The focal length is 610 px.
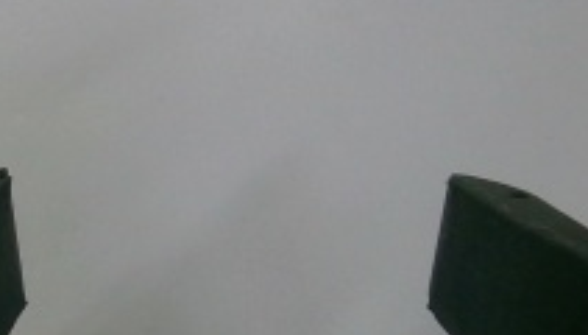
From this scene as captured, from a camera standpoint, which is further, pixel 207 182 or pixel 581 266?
pixel 207 182

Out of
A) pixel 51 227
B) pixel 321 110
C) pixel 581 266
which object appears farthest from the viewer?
pixel 321 110

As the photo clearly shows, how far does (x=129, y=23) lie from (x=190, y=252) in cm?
7.7

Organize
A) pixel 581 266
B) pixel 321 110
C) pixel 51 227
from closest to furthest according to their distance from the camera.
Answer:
pixel 581 266 → pixel 51 227 → pixel 321 110

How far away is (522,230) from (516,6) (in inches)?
6.18

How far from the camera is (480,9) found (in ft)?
0.74

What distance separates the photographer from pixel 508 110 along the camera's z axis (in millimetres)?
205

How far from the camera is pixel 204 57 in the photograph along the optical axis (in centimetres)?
18.6

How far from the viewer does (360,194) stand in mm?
176

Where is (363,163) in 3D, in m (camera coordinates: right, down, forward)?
(0.019, -0.001, 0.182)

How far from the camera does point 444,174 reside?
0.19 meters

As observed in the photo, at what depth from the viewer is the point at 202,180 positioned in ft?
0.54

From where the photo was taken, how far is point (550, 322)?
0.09 metres

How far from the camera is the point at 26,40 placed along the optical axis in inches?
6.80

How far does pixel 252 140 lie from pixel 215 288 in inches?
1.81

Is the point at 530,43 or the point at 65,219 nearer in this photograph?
the point at 65,219

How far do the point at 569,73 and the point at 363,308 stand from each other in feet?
0.37

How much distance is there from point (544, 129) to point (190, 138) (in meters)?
0.11

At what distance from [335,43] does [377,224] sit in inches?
2.48

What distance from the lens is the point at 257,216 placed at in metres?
0.16

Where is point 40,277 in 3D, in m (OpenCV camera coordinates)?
(-0.062, 0.027, 0.140)

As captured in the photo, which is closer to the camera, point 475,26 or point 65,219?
point 65,219

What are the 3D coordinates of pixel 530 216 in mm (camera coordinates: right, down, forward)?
(34, 7, 95)
